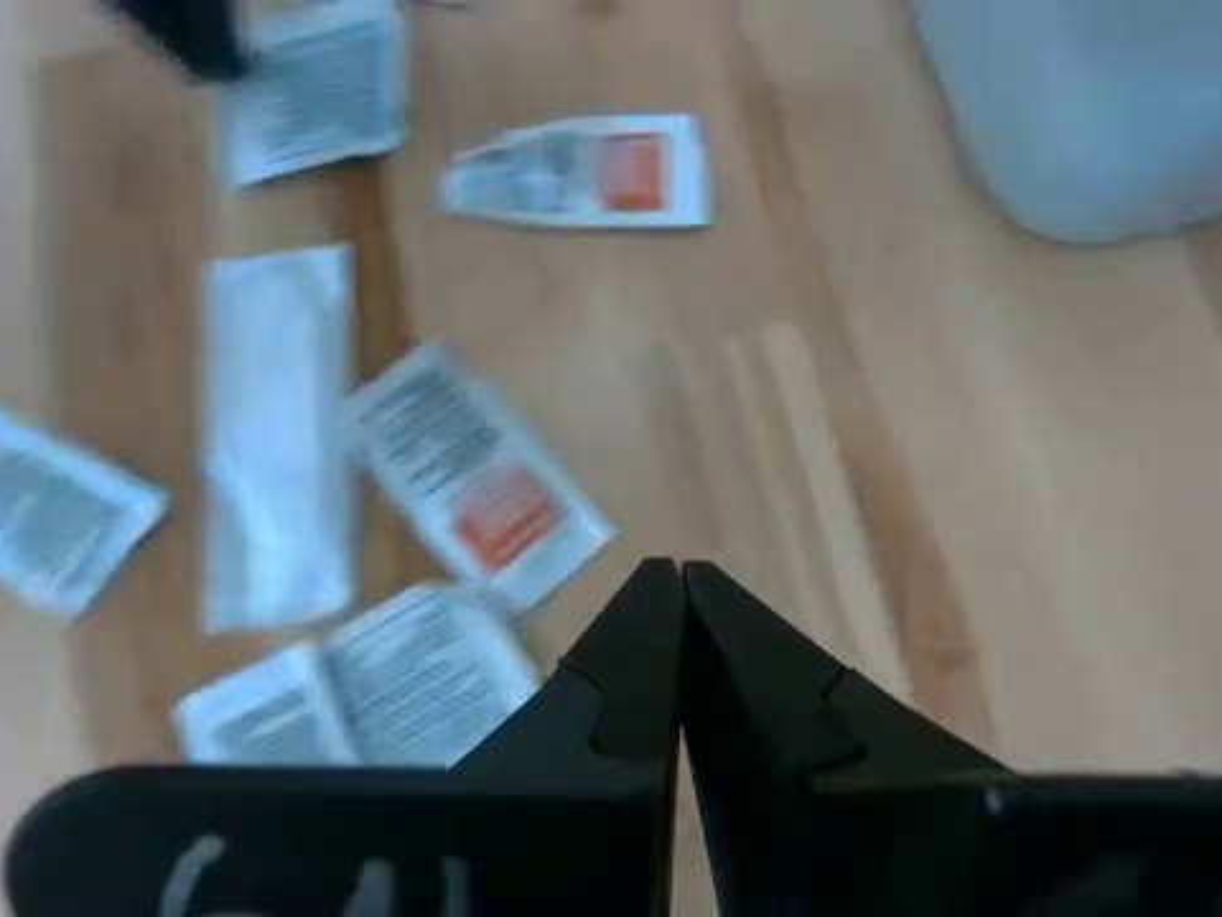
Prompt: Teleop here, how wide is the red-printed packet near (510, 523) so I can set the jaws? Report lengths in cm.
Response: 3.3 centimeters

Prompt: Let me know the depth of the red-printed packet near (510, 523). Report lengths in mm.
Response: 182 millimeters

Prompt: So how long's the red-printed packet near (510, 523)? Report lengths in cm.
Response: 6.3 centimeters

